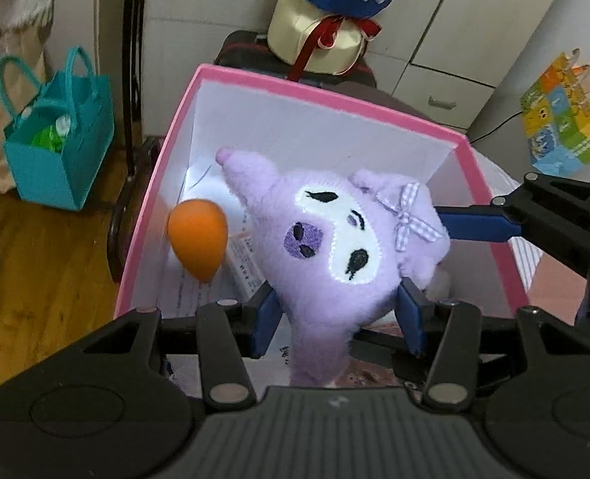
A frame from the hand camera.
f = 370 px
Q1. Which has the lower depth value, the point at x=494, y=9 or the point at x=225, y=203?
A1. point at x=225, y=203

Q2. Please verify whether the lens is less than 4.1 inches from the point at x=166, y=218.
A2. no

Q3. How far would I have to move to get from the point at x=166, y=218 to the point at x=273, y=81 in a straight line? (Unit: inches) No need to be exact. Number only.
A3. 4

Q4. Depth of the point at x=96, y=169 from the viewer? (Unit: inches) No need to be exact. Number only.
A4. 33

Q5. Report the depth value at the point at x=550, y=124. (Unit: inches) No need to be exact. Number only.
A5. 27

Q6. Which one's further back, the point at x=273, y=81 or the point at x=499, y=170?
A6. point at x=499, y=170

